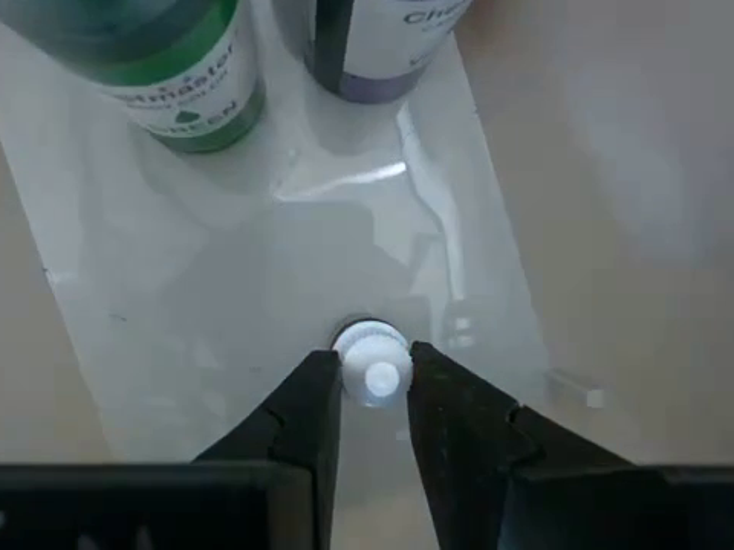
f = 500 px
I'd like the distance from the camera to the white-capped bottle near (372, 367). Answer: roughly 9.6 centimeters
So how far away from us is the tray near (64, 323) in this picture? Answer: roughly 12.5 centimeters
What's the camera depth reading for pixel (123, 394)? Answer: roughly 12.9 centimeters
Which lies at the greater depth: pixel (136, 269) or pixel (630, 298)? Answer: pixel (136, 269)
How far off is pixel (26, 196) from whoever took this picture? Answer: roughly 12.2 centimeters
